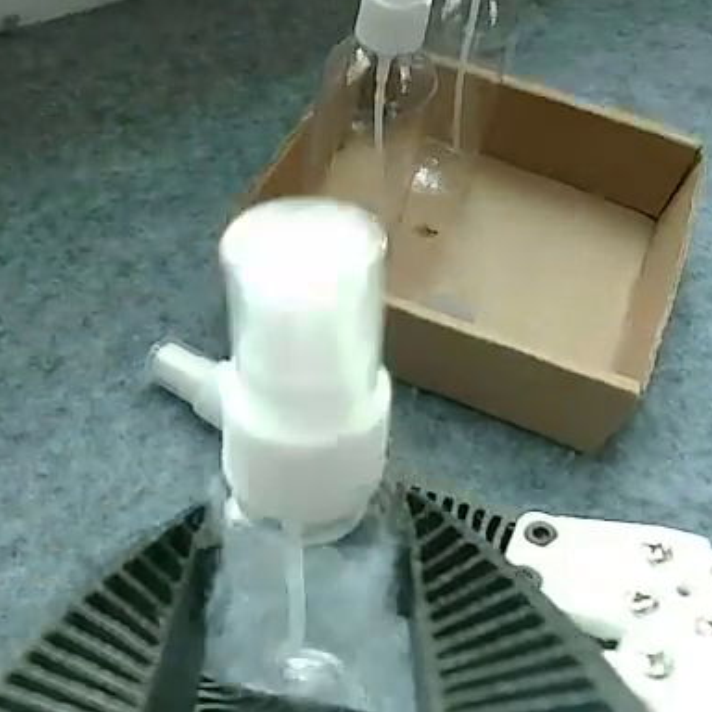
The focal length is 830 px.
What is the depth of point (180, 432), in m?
0.299
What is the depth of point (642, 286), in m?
0.342
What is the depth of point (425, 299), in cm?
34.2
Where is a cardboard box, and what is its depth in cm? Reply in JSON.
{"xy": [531, 290], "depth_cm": 34.9}
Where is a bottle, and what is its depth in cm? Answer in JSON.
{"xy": [379, 86], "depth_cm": 28.4}
